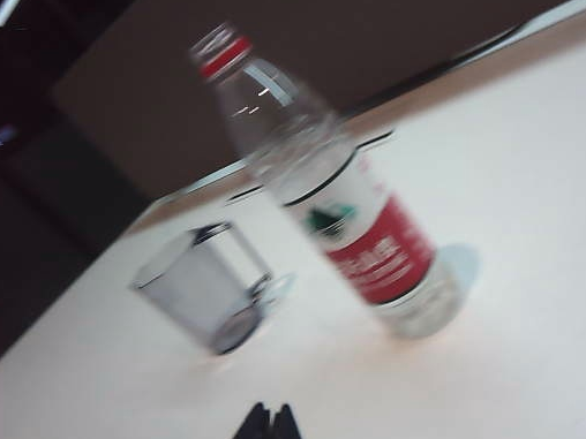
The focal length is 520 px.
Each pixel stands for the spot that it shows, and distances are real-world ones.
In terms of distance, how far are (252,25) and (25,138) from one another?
233.3cm

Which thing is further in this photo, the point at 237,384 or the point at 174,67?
the point at 174,67

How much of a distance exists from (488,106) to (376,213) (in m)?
0.33

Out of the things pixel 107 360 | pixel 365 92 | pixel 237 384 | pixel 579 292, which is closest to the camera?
pixel 579 292

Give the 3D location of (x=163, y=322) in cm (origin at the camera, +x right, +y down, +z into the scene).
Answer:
(-16.5, 13.1, 67.9)

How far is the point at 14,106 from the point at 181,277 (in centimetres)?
269.3

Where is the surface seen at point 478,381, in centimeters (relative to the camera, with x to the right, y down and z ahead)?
(10.2, 9.0, 28.5)

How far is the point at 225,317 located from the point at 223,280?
34mm

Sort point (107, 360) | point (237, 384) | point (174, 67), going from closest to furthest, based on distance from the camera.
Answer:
point (237, 384) → point (107, 360) → point (174, 67)

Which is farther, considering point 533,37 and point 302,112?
point 533,37

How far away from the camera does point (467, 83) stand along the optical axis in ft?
2.13

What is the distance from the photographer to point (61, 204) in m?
2.81

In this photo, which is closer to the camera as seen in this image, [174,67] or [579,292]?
[579,292]

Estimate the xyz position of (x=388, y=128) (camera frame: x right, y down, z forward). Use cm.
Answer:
(12.9, -12.4, 70.6)

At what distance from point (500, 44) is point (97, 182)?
2.62 metres

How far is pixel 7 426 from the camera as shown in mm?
758

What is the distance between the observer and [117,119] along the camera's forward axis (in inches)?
44.58

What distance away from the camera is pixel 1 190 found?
2.67 m

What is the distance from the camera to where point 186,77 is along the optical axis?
0.95 m

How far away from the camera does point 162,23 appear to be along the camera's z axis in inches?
34.88

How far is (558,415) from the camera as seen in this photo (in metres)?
0.24

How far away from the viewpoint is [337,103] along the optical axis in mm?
846
